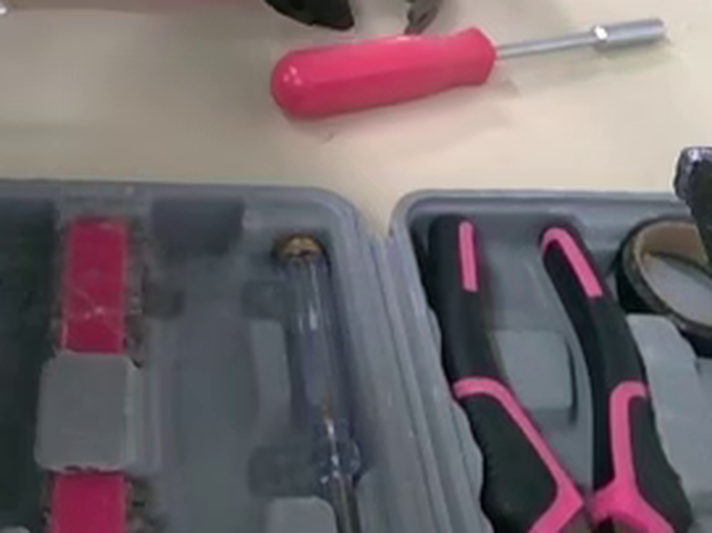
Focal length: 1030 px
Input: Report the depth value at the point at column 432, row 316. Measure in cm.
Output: 28.4 centimeters
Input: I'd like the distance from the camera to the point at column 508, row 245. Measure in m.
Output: 0.305 meters
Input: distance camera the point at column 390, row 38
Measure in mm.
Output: 391 millimeters
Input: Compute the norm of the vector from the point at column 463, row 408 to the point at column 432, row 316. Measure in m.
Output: 0.029 meters
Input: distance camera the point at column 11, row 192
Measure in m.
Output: 0.283 meters
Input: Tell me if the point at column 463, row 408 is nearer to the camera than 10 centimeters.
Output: Nope
